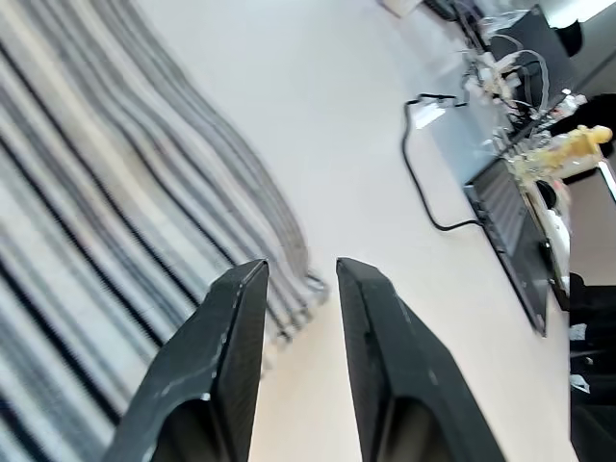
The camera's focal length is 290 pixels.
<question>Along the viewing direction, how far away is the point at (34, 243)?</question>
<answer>about 9.5 centimetres</answer>
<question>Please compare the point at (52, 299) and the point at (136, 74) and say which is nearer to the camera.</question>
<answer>the point at (52, 299)</answer>
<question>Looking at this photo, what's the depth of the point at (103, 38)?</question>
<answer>about 13.3 centimetres</answer>
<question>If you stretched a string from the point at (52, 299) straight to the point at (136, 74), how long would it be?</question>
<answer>about 10.8 centimetres</answer>
